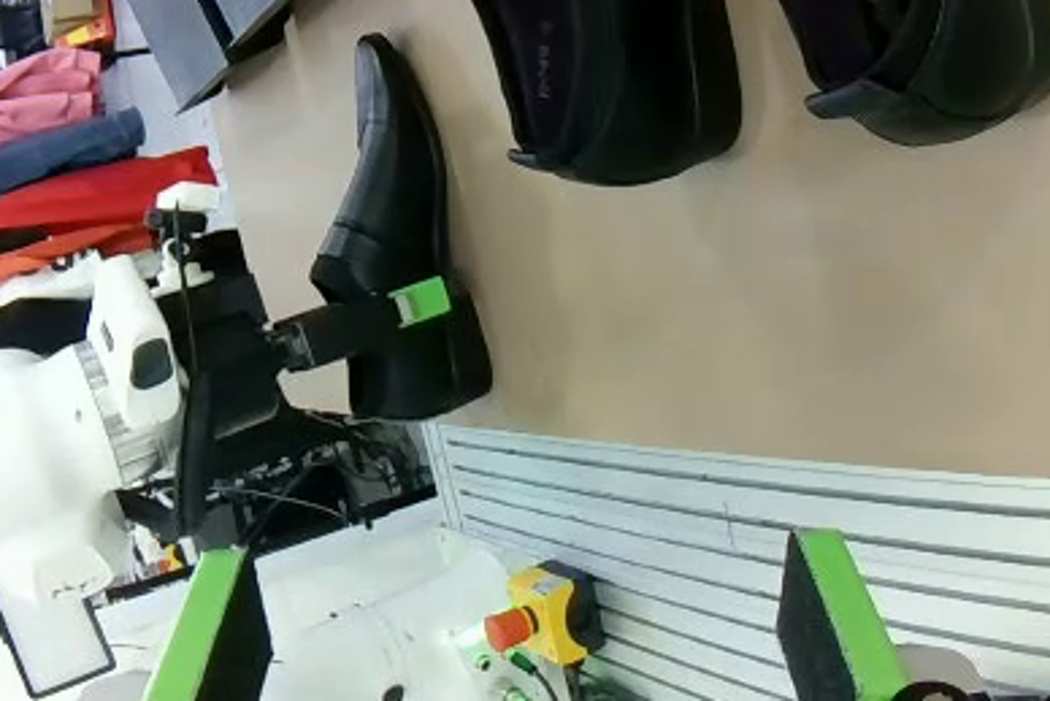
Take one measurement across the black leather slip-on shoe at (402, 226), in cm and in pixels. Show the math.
Real span ≈ 8.8 cm
Edge pixels: (323, 244), (447, 216)
Span in the image = √((447 − 323)² + (244 − 216)²) = 127 px
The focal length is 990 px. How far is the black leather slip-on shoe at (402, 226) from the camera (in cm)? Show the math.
Depth = focal length × real span / span in the image = 990 × 8.8 / 127 = 68.6 cm
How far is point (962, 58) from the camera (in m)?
0.253
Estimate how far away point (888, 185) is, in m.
0.371
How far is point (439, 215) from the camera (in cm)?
67.9
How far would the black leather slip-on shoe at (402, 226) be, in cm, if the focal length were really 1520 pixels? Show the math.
Depth = focal length × real span / span in the image = 1520 × 8.8 / 127 = 105.3 cm
